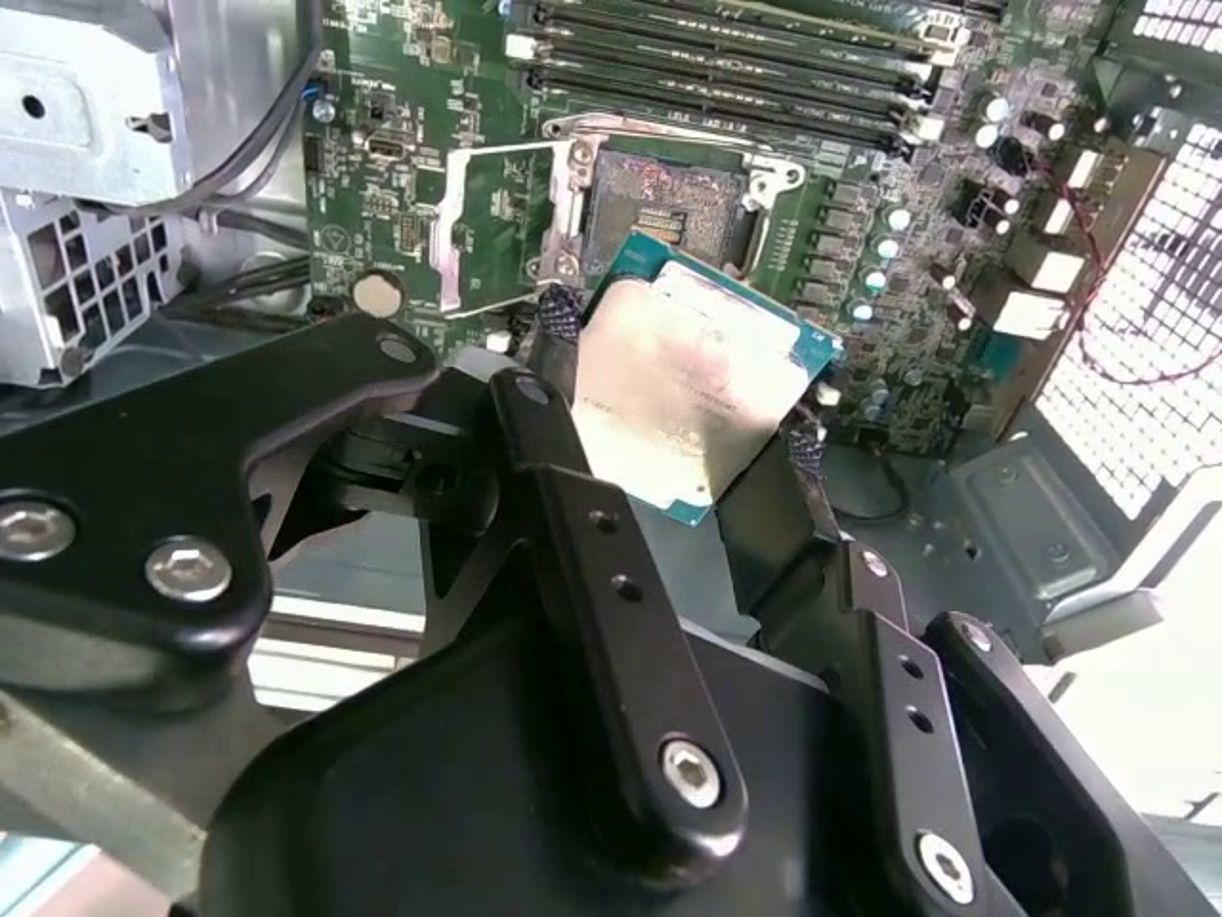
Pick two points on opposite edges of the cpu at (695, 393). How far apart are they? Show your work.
Actual size ≈ 4.1 cm
Opposite edges: (582, 333), (772, 435)
Apparent size = √((772 − 582)² + (435 − 333)²) = 216 px
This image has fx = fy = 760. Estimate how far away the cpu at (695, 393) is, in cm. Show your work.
Depth = focal length × actual size ÷ apparent size = 760 × 4.1 ÷ 216 = 14.4 cm
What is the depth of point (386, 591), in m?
0.236
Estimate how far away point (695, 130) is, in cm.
28.4
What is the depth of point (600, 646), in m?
0.070
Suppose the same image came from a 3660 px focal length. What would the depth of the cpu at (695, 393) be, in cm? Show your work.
Depth = focal length × actual size ÷ apparent size = 3660 × 4.1 ÷ 216 = 69.5 cm
